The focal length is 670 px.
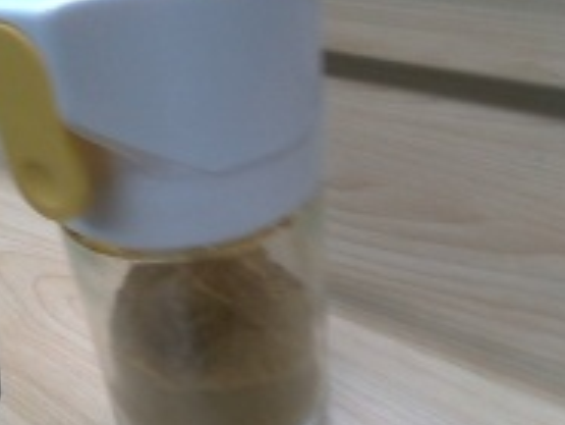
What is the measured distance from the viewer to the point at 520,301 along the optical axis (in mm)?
222

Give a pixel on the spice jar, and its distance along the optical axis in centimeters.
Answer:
[196,224], 11.3 centimeters

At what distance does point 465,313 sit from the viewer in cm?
21.7

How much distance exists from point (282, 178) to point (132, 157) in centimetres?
2.8

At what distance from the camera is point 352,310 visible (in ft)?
0.722

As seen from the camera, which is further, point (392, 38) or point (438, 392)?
point (392, 38)

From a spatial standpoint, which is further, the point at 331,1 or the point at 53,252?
the point at 331,1

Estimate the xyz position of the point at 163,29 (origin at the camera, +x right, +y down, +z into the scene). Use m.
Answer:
(-0.017, -0.026, 0.093)

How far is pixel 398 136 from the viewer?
0.329 m

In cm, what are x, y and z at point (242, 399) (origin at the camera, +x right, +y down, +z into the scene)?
(-0.9, 4.0, 14.2)

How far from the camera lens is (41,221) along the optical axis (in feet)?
0.890

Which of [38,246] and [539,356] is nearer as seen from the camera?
[539,356]

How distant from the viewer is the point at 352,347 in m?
0.205

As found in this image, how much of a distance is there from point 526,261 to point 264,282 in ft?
0.473

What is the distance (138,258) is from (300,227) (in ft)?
0.106

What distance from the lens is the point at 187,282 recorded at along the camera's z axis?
121mm

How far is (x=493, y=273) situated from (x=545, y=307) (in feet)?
0.071

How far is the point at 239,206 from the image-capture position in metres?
0.115
